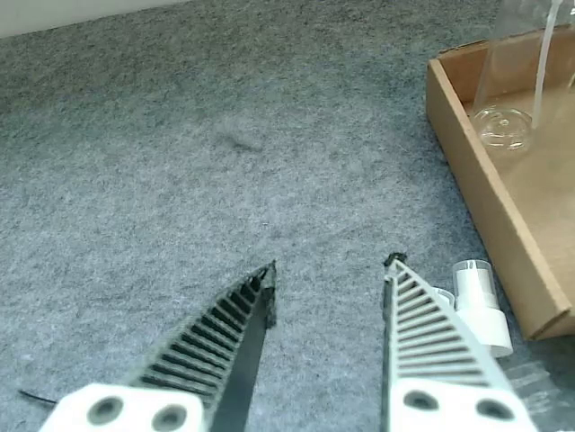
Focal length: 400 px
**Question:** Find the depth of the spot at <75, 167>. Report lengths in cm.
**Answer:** 29.9 cm

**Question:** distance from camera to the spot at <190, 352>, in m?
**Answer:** 0.092 m

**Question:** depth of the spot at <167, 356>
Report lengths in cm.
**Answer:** 9.0 cm

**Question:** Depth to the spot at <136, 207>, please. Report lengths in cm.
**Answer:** 26.9 cm

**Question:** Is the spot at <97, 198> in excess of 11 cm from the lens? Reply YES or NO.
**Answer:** YES

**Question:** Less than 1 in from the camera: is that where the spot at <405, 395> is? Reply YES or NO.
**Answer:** NO

